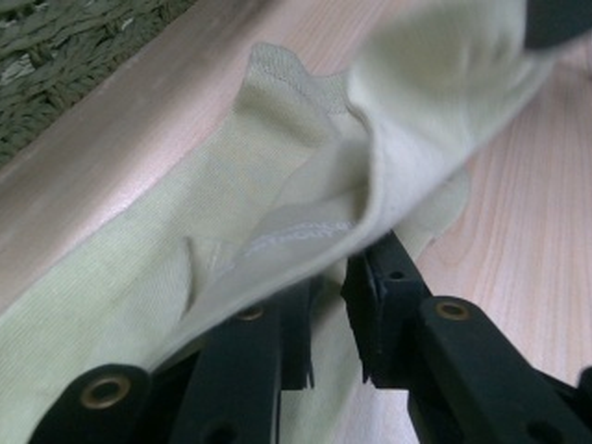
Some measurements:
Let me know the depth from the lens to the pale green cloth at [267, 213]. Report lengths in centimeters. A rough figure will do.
About 11 cm

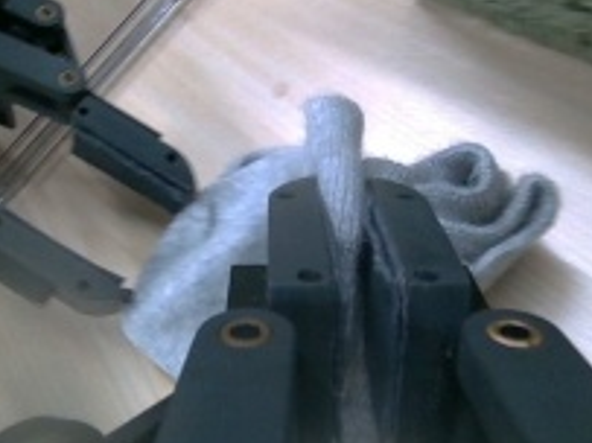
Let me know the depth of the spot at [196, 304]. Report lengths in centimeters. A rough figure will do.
About 14 cm

